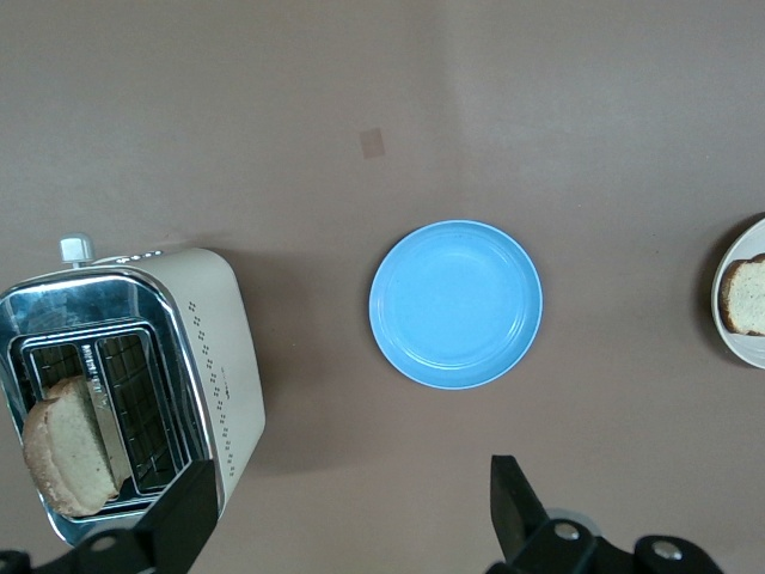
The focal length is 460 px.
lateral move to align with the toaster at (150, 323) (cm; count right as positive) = -17.5
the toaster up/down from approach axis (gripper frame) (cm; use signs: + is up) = 2.0
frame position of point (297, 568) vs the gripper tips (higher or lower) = lower
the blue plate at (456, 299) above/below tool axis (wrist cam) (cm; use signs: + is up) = 2.0
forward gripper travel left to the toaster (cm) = 19.9
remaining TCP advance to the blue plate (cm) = 38.3
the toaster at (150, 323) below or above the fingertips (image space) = above
